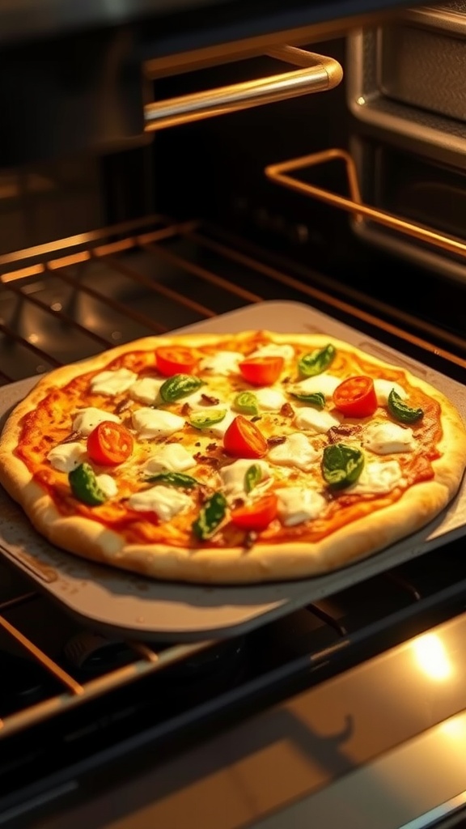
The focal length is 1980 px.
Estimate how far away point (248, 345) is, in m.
1.575
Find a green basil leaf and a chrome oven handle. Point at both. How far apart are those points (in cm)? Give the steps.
Green basil leaf: at (209, 516), depth ≈ 132.6 cm
Chrome oven handle: at (248, 91), depth ≈ 130.7 cm
Gap across the image ≈ 28.4 cm
Depth gap = 132.6 − 130.7 = 1.9 cm
Straight-line distance = √(gap across the image² + depth gap²) = √(28.4² + 1.9²) = 28.5 cm
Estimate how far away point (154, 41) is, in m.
1.058
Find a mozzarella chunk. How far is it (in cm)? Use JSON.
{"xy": [160, 502], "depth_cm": 135.3}
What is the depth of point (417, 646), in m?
1.328
